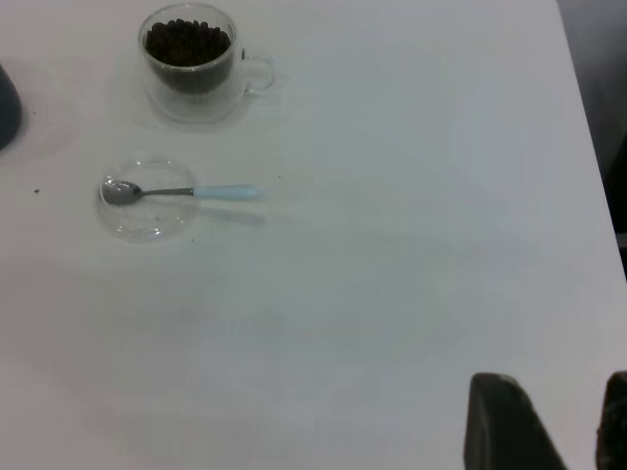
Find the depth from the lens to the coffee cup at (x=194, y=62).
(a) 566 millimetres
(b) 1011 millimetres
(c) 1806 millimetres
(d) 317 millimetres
(a) 566 millimetres
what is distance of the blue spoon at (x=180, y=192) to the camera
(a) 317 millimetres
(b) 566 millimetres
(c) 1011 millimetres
(b) 566 millimetres
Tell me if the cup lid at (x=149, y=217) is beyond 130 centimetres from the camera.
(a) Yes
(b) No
(b) No
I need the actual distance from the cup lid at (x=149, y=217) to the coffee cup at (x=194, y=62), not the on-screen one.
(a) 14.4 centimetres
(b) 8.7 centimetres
(a) 14.4 centimetres
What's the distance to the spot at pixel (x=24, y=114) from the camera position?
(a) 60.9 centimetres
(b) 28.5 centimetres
(a) 60.9 centimetres
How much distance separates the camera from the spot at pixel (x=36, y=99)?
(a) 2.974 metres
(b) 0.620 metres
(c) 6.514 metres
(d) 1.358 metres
(b) 0.620 metres
